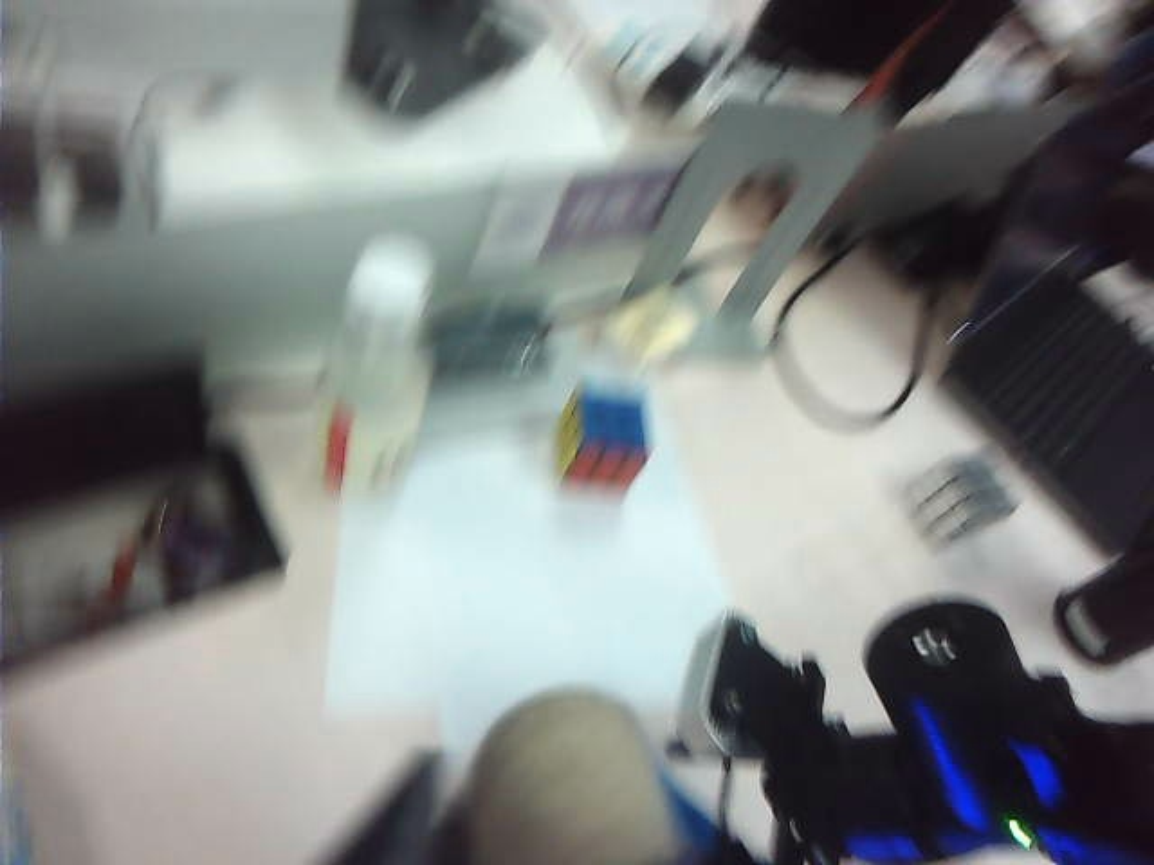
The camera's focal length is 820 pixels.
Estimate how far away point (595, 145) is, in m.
0.815
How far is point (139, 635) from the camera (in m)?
0.493
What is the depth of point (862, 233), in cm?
96.4
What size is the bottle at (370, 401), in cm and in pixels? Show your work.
Actual span: about 17.8 cm
Edge pixels: (353, 491), (404, 237)
Span in the image = sqrt((404 - 353)^2 + (491 - 237)^2) = 259 px
